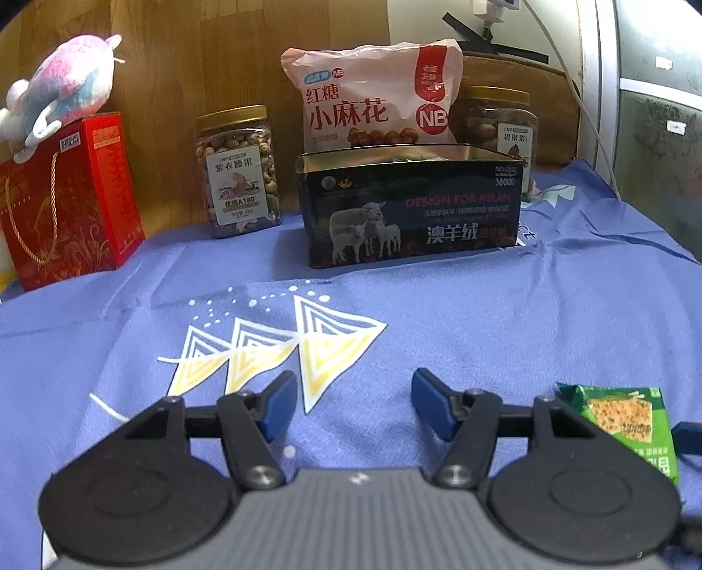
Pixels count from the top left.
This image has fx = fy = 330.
Prompt: How far from the camera would you say pixel <496, 352> is? A rough figure will do. Reply in plain English.
Response: Pixel <496, 352> has a depth from the camera of 7 inches.

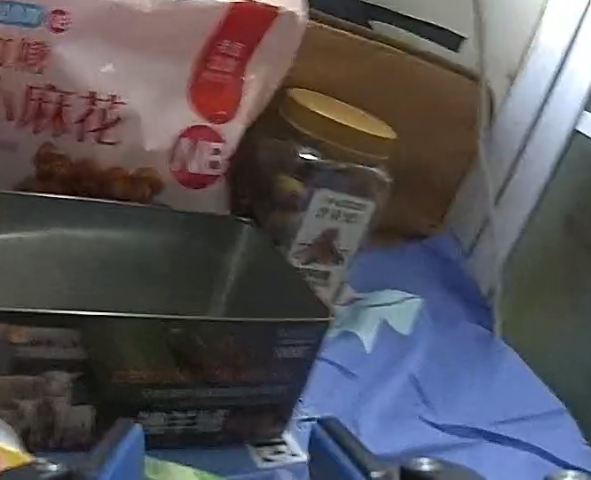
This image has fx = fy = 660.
Prompt: How far from the camera would you say pixel <255, 424> is? A rough figure will do. Reply in plain English.
Response: Pixel <255, 424> has a depth from the camera of 14 inches.

